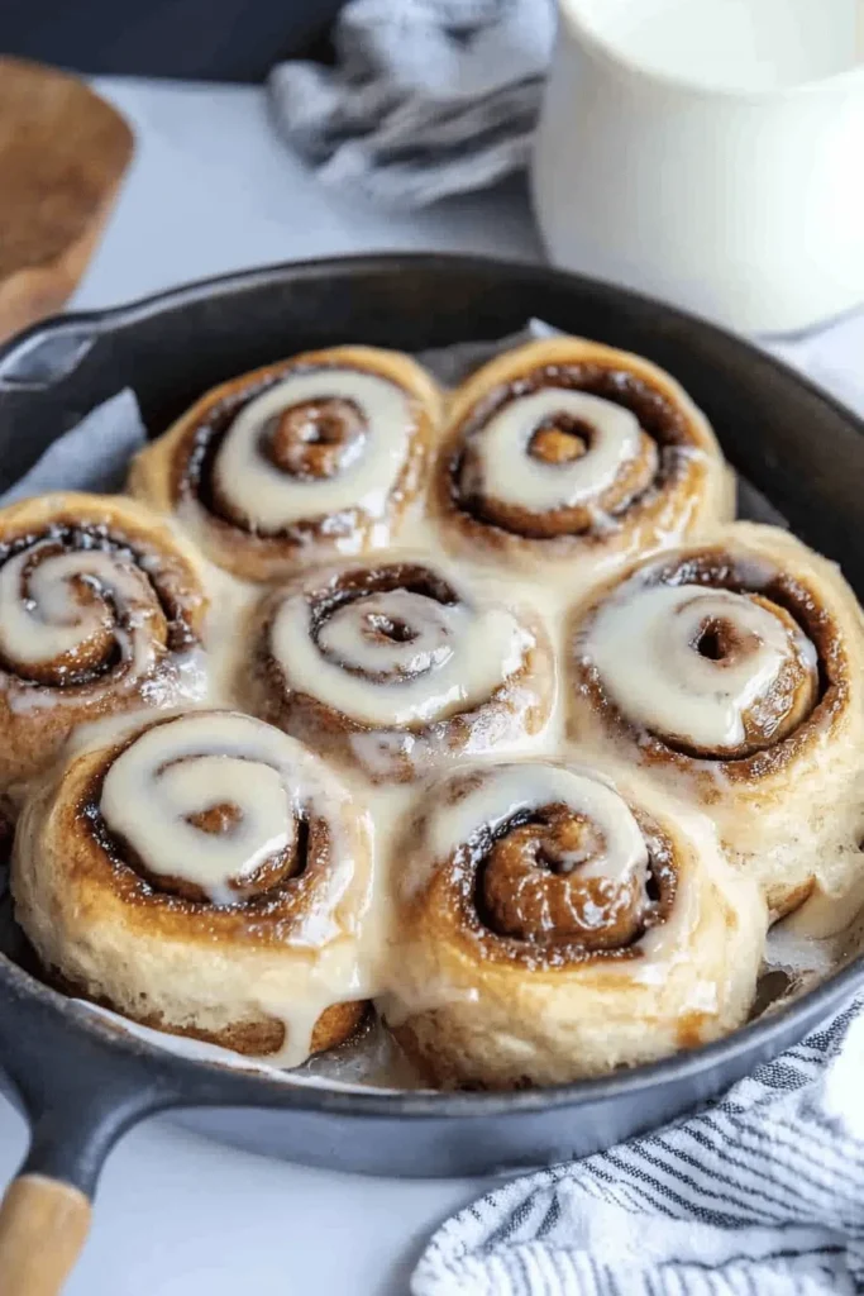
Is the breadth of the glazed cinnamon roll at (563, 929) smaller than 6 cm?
no

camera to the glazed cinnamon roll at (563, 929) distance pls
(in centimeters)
~54.5 cm

